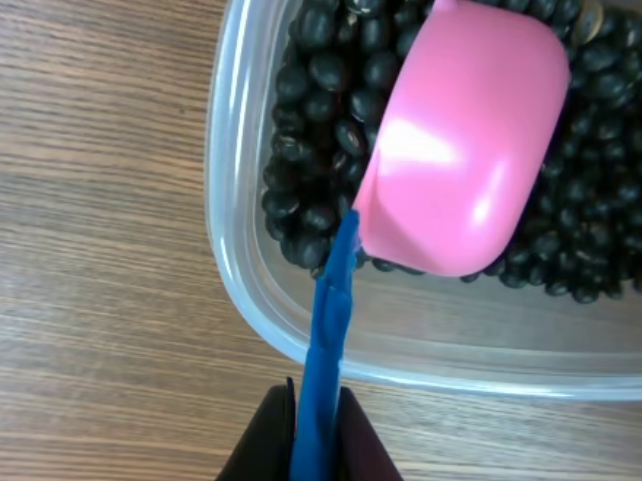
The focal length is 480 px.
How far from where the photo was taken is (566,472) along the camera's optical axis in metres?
0.247

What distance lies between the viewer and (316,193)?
0.129 metres

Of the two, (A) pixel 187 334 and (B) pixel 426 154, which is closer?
(B) pixel 426 154

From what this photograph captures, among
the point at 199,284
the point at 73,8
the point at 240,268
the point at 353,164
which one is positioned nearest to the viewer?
the point at 240,268

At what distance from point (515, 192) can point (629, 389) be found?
0.230ft

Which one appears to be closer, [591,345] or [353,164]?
[353,164]

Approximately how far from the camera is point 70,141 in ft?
0.531

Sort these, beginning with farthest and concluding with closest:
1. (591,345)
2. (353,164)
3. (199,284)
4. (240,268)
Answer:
(591,345)
(199,284)
(353,164)
(240,268)

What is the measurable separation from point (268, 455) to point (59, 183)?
0.142m

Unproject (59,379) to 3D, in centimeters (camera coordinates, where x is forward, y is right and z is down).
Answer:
(19.5, -10.9, 5.8)

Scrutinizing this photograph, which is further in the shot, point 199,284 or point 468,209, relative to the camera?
point 199,284

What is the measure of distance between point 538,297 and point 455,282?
0.130 feet

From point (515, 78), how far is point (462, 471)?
0.203 m

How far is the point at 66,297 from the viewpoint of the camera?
0.182 m

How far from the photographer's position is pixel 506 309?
206 millimetres

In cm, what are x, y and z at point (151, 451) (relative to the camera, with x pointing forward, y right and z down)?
(21.3, -7.7, 9.6)

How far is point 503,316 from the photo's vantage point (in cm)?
20.7

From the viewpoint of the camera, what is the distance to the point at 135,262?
0.592ft

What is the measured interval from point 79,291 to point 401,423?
0.153m

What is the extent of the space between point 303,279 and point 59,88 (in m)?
0.110

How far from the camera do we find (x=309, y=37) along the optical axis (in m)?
0.115

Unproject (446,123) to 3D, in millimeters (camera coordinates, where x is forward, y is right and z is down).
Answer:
(106, 28, -26)

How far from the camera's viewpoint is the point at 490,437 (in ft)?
0.763
